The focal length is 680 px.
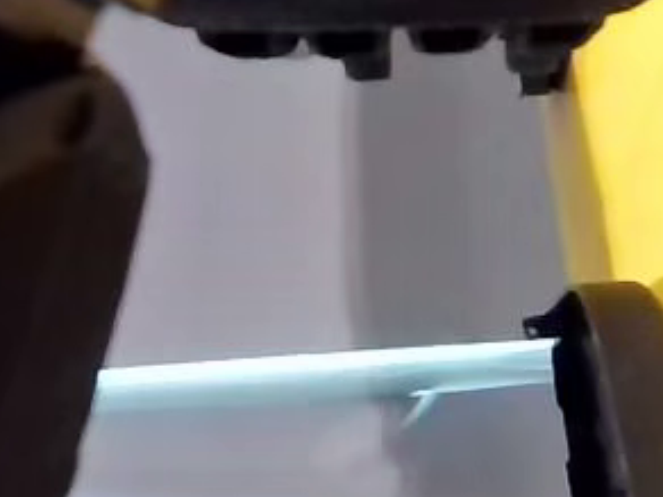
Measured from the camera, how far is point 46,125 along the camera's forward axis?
6.0 cm

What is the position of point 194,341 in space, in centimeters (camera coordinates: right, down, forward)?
(-13.7, 9.3, 70.5)

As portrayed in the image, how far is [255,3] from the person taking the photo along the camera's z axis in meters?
0.070

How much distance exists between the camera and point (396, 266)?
70.3 cm

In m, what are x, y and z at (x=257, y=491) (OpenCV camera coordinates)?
(-0.065, 0.215, 0.643)

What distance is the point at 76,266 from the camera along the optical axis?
2.73 inches

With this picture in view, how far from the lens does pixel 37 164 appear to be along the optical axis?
6.1 cm

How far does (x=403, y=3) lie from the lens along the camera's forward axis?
6.9 cm

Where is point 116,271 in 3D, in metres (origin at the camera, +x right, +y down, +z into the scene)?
(-0.024, 0.003, 0.077)

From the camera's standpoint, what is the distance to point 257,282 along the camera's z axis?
71.4 centimetres

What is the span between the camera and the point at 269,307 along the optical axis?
2.320 ft

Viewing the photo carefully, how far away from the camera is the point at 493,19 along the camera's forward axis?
0.072 meters

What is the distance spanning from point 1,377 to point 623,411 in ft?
0.688
